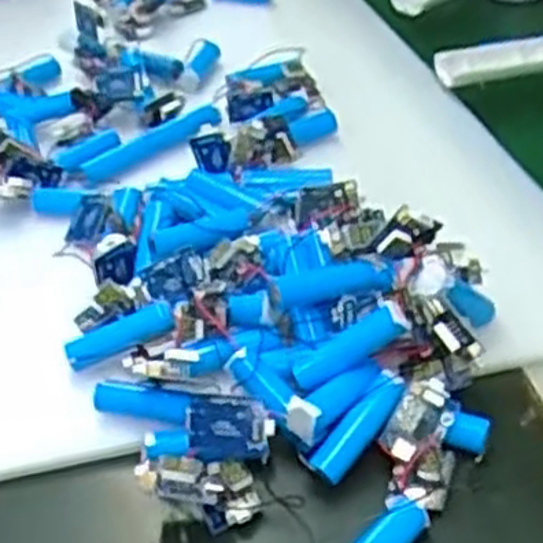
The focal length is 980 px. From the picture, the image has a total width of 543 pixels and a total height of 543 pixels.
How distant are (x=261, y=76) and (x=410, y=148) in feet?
0.346

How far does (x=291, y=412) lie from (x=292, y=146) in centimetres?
22.7

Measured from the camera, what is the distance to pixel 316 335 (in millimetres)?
415

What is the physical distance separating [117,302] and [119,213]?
67 mm

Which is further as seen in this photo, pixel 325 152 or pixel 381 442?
pixel 325 152

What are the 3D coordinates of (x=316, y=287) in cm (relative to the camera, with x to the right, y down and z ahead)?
(1.9, 0.7, 42.5)

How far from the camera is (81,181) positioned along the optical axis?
56.5 cm

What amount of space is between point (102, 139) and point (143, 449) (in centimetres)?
24.9

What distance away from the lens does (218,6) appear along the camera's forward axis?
797 millimetres

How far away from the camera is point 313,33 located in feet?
2.241

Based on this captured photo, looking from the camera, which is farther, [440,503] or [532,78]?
[532,78]

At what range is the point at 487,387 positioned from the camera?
1.370 ft

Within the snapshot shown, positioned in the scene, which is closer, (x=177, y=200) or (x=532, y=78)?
(x=177, y=200)

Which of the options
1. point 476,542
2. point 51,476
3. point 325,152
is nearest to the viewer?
point 476,542

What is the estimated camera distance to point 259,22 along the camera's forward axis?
74.9cm

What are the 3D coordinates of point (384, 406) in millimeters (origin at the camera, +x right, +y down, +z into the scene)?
(44, 53, 380)

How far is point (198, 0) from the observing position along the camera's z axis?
78.5 cm

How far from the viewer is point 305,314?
421 mm

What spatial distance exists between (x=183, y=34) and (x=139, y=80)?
0.483 ft

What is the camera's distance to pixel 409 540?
347 mm

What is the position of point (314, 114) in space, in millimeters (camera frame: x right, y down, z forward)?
(26, -94, 601)

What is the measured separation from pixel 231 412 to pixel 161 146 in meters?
0.267

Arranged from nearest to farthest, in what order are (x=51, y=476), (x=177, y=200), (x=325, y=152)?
(x=51, y=476), (x=177, y=200), (x=325, y=152)
